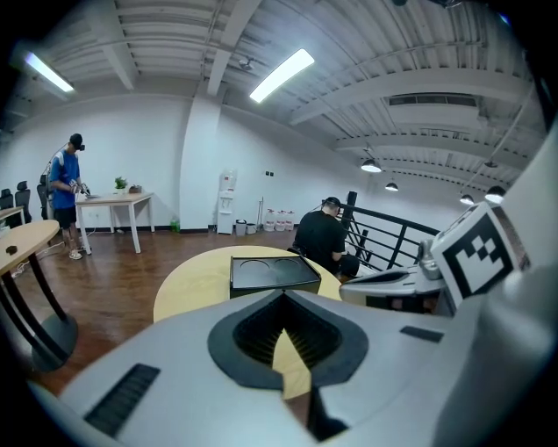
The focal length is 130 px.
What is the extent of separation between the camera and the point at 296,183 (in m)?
3.326

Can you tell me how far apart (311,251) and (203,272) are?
97.5 centimetres

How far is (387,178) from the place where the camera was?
4.239m

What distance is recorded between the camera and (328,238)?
1.114 m

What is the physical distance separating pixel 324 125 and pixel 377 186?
3526 millimetres

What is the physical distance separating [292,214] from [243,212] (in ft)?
4.059

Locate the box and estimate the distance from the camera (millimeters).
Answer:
(271, 272), 352 millimeters

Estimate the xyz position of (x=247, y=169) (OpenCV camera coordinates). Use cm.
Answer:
(-65.5, -112.4, 264.1)

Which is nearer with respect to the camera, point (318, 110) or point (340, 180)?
point (318, 110)

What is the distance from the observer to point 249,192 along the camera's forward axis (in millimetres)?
2795

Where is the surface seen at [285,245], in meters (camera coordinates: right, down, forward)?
(0.124, 0.415, 2.470)

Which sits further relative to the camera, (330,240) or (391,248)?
(391,248)

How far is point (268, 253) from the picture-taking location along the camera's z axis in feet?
1.968

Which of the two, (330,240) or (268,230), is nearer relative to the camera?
(330,240)

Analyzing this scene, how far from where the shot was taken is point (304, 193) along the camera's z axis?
3534 millimetres

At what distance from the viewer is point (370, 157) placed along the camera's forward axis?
3.866 metres

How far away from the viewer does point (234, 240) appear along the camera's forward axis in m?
2.325

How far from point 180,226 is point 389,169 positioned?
21.712ft
